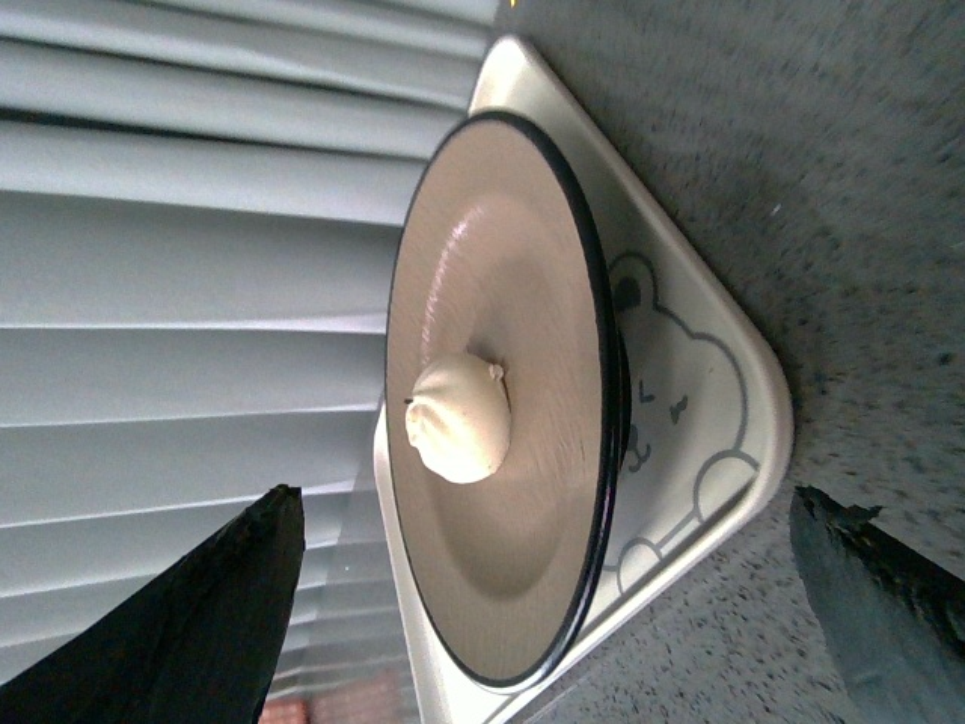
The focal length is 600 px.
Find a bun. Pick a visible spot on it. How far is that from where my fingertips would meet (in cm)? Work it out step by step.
Where the fingertips would meet: pixel (530, 504), depth ≈ 10.0 cm
Bun: pixel (456, 418), depth ≈ 24.0 cm
Forward = object depth - fingertip depth = 24.0 - 10.0 = 14.0 cm
Right of the fingertips ≈ -1.9 cm
Down from the fingertips ≈ -0.3 cm
Total distance = sqrt(forward^2 + right^2 + down^2) = sqrt(14.0^2 + (-1.9)^2 + (-0.3)^2) = 14.1 cm
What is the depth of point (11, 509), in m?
0.56
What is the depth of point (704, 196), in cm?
17.8
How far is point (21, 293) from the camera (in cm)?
38.8
